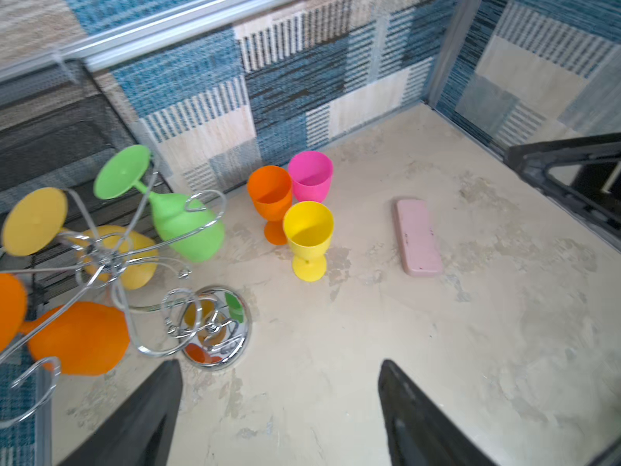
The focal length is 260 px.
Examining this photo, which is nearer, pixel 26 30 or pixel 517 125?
pixel 26 30

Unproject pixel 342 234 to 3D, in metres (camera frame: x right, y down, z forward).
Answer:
(0.069, 0.002, 0.615)

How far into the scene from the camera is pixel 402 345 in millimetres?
510

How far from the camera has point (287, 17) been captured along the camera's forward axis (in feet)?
1.515

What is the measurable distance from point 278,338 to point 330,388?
4.80 inches

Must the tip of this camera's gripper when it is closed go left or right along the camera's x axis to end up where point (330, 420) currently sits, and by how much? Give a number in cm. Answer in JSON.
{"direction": "right", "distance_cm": 4.2}

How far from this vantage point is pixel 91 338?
26.7 cm

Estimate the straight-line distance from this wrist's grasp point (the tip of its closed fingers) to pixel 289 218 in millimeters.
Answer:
362

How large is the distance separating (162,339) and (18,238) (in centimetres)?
32.6

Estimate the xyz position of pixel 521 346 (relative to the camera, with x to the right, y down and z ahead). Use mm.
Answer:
(369, 187, 516)

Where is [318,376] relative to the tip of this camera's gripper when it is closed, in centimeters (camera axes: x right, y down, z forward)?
(2.3, 19.2, 38.5)

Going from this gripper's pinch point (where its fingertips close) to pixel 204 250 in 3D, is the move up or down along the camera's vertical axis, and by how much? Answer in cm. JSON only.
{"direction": "up", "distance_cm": 2.5}

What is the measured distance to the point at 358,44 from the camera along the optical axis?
0.588 meters

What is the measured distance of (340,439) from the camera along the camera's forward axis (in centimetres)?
44.1

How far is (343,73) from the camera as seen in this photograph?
0.626 meters

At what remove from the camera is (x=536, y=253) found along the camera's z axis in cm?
60.0

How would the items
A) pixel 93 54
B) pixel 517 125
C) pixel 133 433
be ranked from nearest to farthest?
pixel 133 433 < pixel 93 54 < pixel 517 125

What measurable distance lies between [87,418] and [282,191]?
21.05 inches

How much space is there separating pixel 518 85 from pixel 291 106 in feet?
1.715

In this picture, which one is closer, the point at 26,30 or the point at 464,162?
the point at 26,30

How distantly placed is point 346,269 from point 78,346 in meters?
0.456

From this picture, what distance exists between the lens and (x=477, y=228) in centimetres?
62.5

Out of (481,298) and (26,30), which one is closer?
(26,30)

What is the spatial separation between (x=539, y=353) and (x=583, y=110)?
0.454 metres

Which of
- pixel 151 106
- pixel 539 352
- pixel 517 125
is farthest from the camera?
pixel 517 125

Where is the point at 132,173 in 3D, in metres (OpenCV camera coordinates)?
(-0.200, -0.063, 0.270)

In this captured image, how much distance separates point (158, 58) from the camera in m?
0.388
